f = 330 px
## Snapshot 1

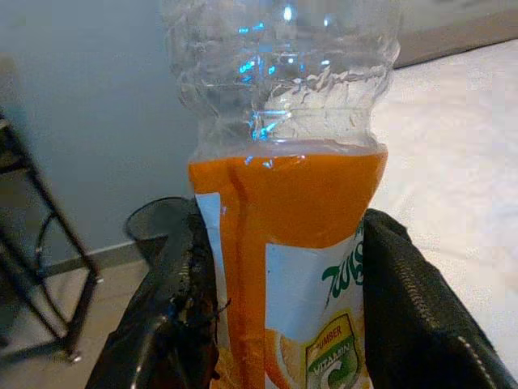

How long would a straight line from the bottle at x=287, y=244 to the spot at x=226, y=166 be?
~1.9cm
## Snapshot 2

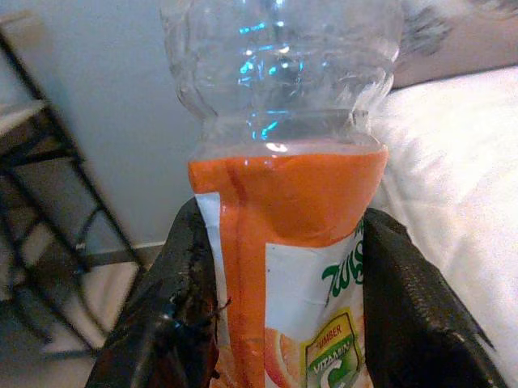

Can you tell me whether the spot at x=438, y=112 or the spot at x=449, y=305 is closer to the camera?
the spot at x=449, y=305
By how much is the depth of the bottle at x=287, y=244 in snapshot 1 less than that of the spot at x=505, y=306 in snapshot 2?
21.7cm
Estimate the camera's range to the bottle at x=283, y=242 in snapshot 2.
~6.3cm
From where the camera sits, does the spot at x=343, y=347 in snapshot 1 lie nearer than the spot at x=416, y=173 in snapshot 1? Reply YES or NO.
YES
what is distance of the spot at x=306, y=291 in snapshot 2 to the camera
~6.6cm
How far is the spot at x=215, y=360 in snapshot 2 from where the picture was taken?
~6.9cm
